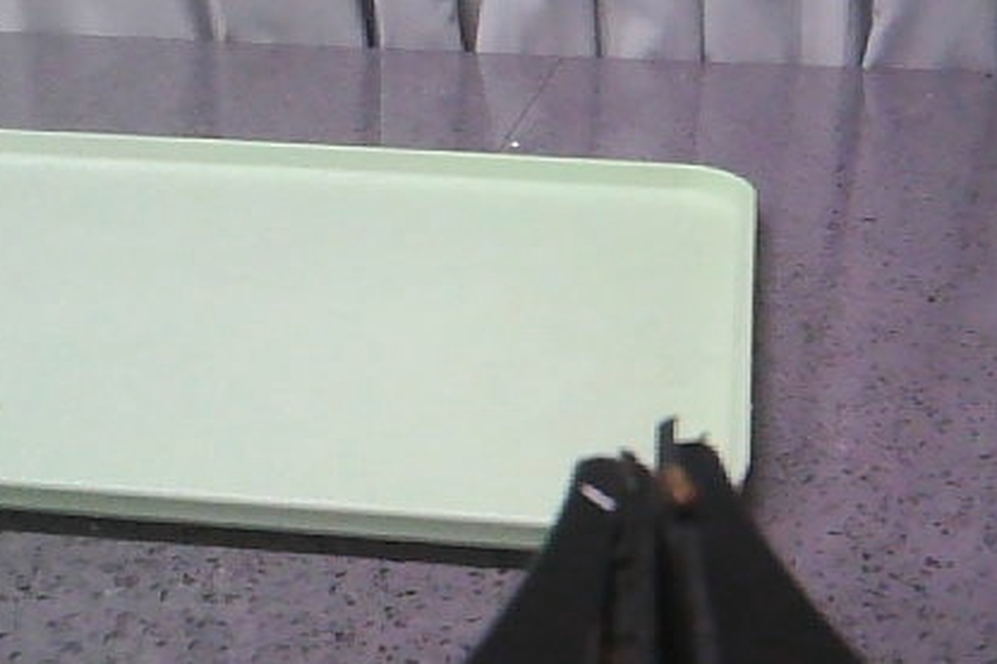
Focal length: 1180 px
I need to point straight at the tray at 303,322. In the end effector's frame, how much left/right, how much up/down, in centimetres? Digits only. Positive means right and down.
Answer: -11.1, 9.6
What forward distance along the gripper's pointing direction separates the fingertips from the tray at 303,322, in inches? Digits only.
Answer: 9.9
